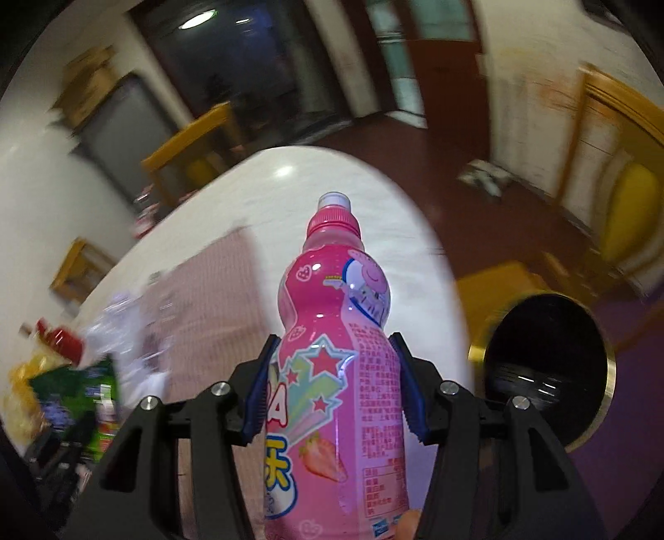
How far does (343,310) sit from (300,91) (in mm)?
2930

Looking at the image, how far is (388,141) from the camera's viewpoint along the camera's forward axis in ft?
6.46

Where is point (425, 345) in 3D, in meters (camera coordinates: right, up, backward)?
(0.081, -0.065, -0.215)

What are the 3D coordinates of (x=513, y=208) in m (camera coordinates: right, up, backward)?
(1.001, 0.369, -1.145)

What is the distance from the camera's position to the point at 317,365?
7.9 centimetres

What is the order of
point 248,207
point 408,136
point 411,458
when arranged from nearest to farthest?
1. point 411,458
2. point 248,207
3. point 408,136

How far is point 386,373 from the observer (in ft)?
0.27

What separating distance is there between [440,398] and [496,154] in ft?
5.82

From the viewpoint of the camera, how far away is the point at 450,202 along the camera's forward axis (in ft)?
4.35

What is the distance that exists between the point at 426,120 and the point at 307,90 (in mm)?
1383

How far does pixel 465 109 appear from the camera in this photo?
126.8 cm

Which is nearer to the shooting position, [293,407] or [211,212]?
[293,407]

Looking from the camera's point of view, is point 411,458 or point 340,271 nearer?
point 340,271

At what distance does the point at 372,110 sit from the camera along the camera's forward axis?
2386 millimetres

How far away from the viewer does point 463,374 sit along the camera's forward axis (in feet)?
0.62

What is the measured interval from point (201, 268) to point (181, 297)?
0.203ft

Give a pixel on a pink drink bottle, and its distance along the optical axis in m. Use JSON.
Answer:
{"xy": [332, 353], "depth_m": 0.081}

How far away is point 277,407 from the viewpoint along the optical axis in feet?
0.25
